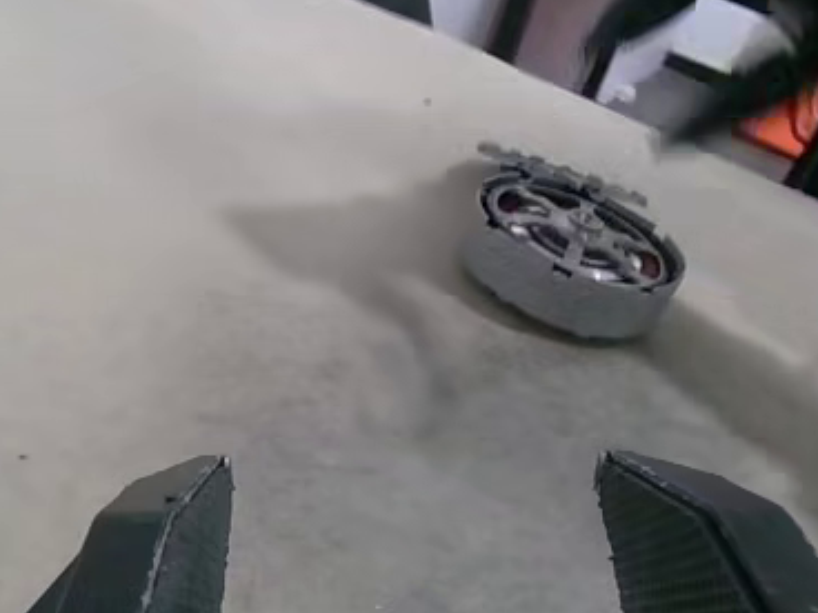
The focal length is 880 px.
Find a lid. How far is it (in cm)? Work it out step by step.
Pixel: (550, 167)
Opposite edges: (481, 192), (678, 257)
Size in the image = √((678 − 481)² + (257 − 192)²) = 207 px
Physical size ≈ 8.0 cm
Depth = focal length × physical size ÷ size in the image = 880 × 8.0 ÷ 207 = 34.0 cm
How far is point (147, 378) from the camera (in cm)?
25.3
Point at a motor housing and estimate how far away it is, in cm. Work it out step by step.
Pixel: (572, 254)
Opposite edges: (486, 224), (677, 290)
Size in the image = √((677 − 486)² + (290 − 224)²) = 202 px
Physical size ≈ 7.4 cm
Depth = focal length × physical size ÷ size in the image = 880 × 7.4 ÷ 202 = 32.2 cm
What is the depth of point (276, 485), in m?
0.229
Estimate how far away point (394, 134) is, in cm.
44.5
